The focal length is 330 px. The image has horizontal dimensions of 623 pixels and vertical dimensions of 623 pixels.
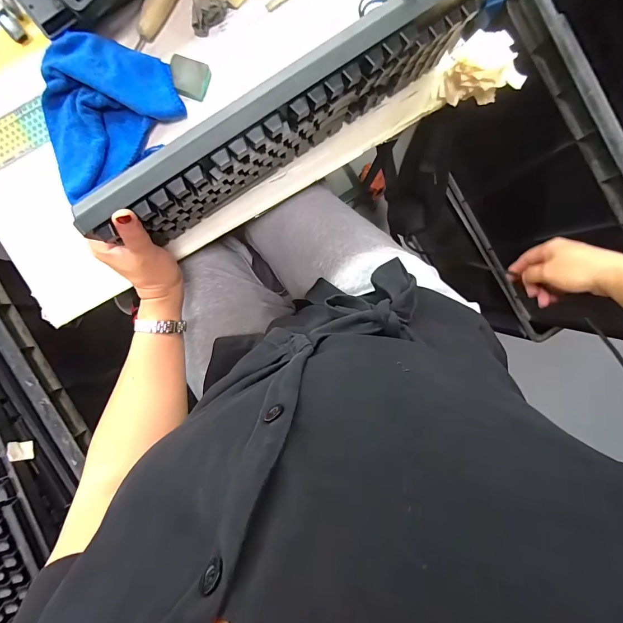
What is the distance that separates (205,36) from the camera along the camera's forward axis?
40.1 cm

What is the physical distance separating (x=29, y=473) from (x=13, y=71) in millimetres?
544

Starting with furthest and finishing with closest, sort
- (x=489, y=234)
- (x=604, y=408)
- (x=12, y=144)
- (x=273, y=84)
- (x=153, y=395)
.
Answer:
1. (x=489, y=234)
2. (x=604, y=408)
3. (x=12, y=144)
4. (x=153, y=395)
5. (x=273, y=84)

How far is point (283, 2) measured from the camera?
0.398 m

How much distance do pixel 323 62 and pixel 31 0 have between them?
36.3cm

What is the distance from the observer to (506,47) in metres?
0.363

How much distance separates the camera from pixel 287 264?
18.90 inches

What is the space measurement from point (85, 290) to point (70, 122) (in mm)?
232

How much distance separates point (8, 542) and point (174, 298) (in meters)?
0.317

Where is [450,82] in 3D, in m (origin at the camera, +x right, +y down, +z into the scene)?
(0.173, -0.285, 0.391)

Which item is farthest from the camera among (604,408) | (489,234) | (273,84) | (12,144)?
(489,234)

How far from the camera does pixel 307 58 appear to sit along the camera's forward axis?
0.918ft

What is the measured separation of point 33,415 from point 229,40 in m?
0.517

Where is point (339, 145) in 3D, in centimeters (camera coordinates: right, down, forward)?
(3.7, -21.9, 41.8)

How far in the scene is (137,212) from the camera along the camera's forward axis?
0.289 m

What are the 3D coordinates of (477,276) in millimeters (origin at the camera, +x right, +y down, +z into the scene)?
(420, -92, 813)

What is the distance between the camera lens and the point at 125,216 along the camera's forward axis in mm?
282

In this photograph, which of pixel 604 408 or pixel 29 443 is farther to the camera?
pixel 604 408

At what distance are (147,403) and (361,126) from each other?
1.383 feet

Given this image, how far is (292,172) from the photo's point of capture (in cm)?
41.3

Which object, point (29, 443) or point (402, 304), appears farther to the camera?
point (29, 443)

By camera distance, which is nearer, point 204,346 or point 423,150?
point 204,346

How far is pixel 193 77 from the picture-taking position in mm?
391
